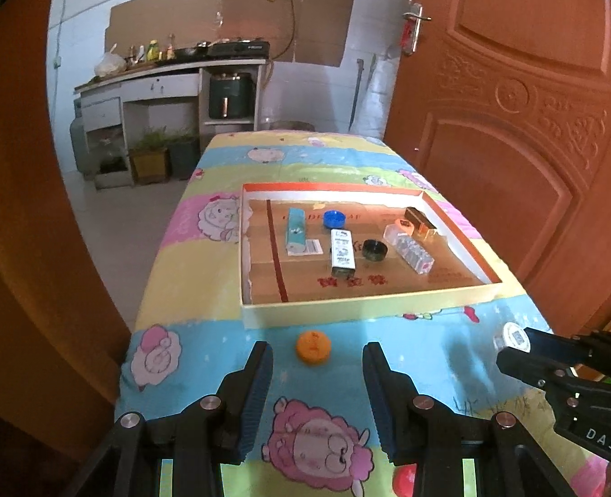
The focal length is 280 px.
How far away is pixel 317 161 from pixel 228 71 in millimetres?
1271

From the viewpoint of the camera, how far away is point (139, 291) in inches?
37.27

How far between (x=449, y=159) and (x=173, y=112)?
1.688 metres

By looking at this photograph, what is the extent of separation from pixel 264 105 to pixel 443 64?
58.60 inches

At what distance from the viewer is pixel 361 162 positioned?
60.8 centimetres

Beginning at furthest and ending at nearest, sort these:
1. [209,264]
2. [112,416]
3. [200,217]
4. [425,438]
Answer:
[200,217]
[209,264]
[112,416]
[425,438]

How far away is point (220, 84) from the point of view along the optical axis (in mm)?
1383

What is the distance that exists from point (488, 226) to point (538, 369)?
620mm

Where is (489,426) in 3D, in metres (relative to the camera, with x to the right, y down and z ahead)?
(0.056, 0.053, 0.058)

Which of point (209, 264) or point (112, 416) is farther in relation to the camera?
point (209, 264)

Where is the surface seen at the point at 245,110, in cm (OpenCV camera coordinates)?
(-36.1, -82.4, 148.5)

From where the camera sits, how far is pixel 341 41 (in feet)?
5.171

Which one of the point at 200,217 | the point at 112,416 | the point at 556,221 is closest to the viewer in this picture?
the point at 112,416

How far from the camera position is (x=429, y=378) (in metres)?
0.211

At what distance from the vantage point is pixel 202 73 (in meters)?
1.222

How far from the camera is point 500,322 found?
0.268 meters

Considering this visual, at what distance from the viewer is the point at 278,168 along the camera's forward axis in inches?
21.04

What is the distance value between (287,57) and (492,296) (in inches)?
77.41

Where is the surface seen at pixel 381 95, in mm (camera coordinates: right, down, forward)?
(390, -834, 1299)

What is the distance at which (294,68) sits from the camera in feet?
5.491

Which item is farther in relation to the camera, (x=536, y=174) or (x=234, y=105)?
(x=234, y=105)

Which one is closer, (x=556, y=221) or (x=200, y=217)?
(x=200, y=217)

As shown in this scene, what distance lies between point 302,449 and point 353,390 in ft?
0.210
